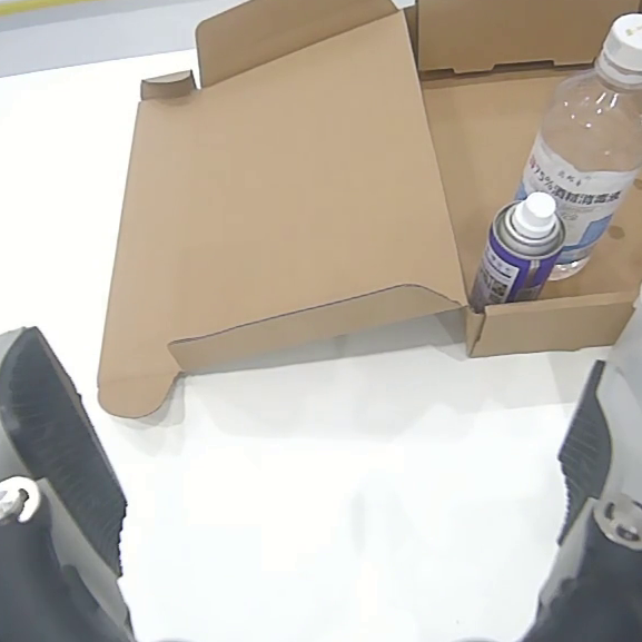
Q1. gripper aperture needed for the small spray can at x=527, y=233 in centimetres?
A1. Probably around 4.0 centimeters.

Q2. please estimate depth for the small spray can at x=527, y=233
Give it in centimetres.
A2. Somewhere near 30.3 centimeters.

